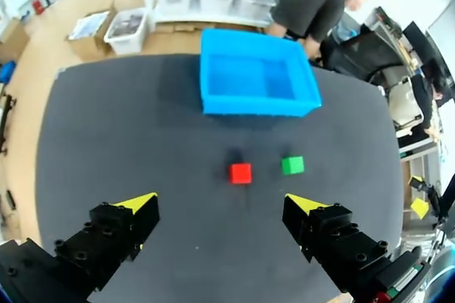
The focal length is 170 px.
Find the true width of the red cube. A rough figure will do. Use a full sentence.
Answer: The real width of the red cube is roughly 0.04 m.
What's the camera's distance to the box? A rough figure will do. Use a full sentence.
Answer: The camera is separated from the box by 0.36 m.
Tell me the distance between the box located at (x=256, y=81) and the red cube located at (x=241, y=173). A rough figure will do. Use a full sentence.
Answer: In the real scene, the box and the red cube are separated by 0.21 m, point to point.
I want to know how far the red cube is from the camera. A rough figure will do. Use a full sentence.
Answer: Measured from the camera, the red cube is 0.27 m away.
